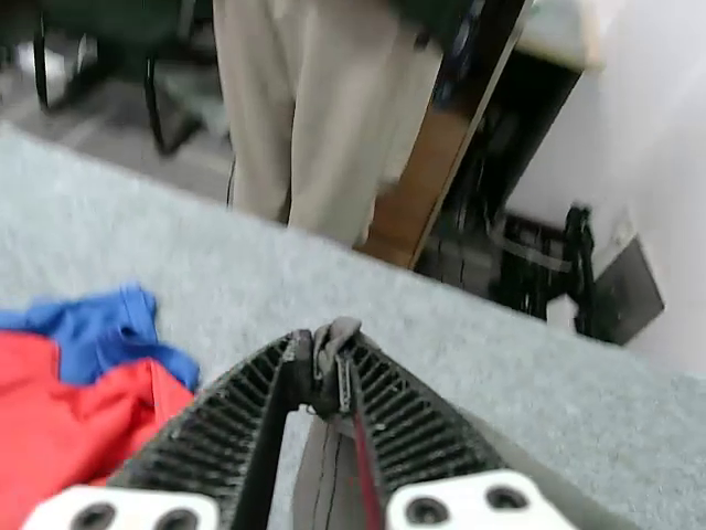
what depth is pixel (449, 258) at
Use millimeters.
1614 mm
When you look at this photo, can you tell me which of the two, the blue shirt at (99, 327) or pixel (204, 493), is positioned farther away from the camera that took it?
The blue shirt at (99, 327)
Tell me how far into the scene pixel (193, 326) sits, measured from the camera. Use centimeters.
53 cm
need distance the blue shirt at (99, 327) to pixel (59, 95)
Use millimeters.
1782 mm
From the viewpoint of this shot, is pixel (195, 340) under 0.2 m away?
No
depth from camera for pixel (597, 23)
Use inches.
48 in
